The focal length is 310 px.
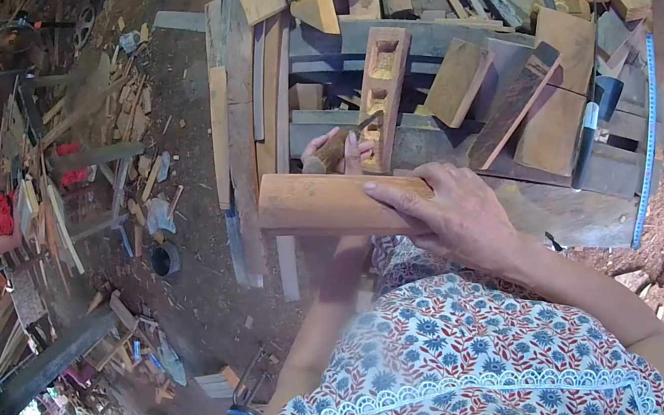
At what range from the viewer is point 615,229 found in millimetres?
431

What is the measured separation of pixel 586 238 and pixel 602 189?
0.11 m

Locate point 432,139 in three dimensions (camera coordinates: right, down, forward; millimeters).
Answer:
(172, -120, 511)

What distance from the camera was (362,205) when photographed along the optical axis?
27.4 centimetres

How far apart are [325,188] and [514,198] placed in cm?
39.7

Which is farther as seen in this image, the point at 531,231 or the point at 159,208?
the point at 159,208

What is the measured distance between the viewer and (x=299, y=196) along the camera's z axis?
0.27 meters

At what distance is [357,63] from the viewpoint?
0.52 meters

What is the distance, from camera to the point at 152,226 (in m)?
1.75

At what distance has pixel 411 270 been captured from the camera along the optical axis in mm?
373

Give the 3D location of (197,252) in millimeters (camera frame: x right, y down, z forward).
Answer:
(-783, 242, 1661)

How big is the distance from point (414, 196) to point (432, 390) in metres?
0.16

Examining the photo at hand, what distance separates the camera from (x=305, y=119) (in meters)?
0.57

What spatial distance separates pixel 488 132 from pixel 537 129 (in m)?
0.08

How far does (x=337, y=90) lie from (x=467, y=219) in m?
0.43

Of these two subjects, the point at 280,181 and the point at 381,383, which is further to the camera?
the point at 280,181

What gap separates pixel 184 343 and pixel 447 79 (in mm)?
2313

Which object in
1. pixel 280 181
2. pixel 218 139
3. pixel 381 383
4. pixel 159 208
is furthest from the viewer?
pixel 159 208

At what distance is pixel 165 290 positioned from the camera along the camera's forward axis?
186.2 cm

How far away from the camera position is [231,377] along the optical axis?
176.2 centimetres

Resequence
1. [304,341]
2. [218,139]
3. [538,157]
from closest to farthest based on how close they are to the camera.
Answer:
[304,341] < [538,157] < [218,139]

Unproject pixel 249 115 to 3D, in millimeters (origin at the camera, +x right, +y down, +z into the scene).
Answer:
(-168, -182, 584)

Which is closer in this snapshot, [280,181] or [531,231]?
[280,181]
